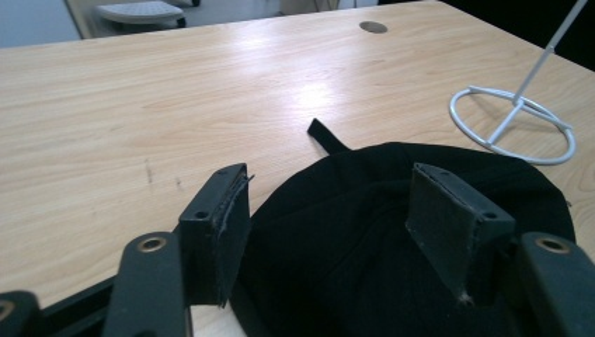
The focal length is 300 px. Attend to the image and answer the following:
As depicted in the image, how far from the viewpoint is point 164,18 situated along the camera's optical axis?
5.525 ft

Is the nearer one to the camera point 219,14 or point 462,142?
point 462,142

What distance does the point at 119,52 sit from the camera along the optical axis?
0.38 meters

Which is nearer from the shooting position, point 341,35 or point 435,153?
point 435,153

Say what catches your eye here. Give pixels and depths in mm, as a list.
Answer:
- thin black strap (324, 135): 301 mm

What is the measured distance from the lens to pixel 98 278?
7.44 inches

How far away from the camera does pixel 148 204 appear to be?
23.0 cm

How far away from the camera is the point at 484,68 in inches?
17.44

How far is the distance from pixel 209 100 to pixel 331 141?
14.1 centimetres

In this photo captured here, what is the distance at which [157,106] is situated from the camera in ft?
1.03

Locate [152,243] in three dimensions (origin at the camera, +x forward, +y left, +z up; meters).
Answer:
(0.066, 0.032, -0.017)

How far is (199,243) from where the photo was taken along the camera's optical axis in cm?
7.0

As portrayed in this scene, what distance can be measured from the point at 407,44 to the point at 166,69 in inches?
14.15

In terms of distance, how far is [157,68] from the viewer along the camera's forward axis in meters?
0.36

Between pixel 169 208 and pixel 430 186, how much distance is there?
197 millimetres

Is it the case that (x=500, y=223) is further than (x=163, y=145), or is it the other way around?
(x=163, y=145)

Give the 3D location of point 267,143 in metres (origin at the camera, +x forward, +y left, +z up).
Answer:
(0.289, 0.027, 0.023)

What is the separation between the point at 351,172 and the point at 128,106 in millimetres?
242
